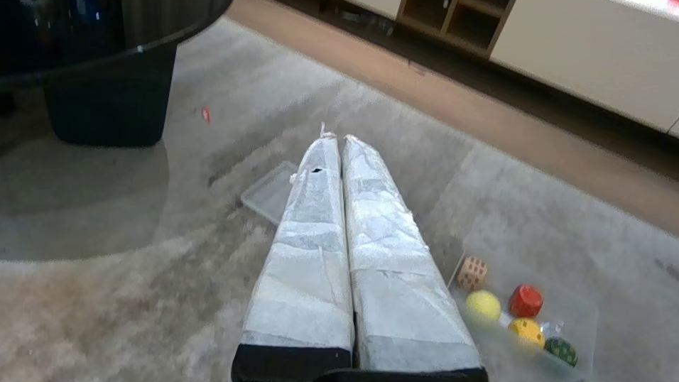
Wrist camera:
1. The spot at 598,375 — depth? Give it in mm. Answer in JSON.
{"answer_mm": 918}
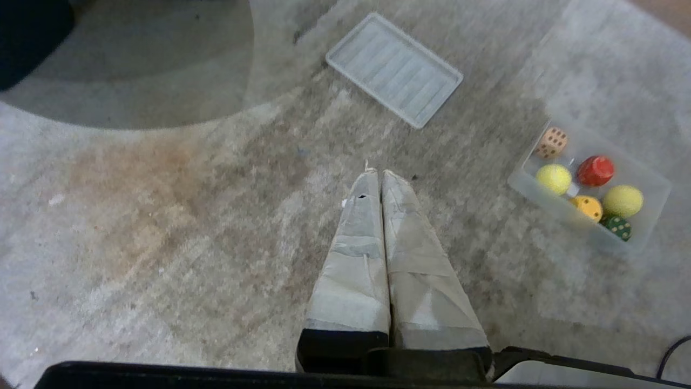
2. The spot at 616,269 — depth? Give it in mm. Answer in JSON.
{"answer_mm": 702}
